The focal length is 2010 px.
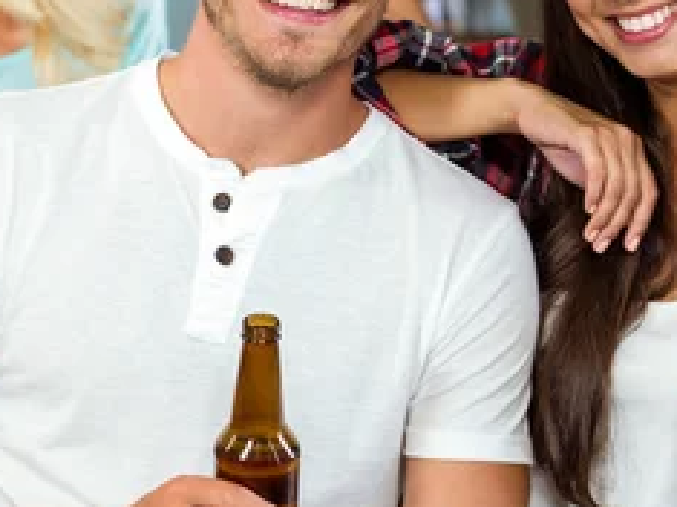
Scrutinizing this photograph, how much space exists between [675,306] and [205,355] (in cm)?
41

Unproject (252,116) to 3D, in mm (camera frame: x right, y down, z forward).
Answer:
(-75, -118, 1734)

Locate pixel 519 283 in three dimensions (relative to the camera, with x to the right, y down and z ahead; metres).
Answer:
(0.16, 0.03, 1.75)

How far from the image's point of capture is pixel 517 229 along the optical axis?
1.77 m

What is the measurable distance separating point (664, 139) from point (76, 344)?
58cm

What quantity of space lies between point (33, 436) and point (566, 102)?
1.85 ft

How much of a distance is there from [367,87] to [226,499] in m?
0.55

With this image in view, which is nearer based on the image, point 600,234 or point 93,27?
point 600,234

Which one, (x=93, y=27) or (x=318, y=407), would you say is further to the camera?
(x=93, y=27)

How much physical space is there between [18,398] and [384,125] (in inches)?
15.9

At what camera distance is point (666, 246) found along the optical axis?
1.77m

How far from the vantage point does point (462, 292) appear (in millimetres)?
1720

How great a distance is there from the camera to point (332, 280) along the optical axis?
5.57 ft

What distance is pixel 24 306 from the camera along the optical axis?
1679mm

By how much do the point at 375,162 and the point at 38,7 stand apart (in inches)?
32.5

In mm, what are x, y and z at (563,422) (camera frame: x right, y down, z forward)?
(192, 144, 1732)

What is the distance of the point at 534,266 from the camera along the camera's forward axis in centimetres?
178

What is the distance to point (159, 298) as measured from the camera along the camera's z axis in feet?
5.48

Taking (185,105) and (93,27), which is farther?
(93,27)

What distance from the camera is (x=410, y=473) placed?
1721mm

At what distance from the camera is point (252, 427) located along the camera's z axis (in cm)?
147
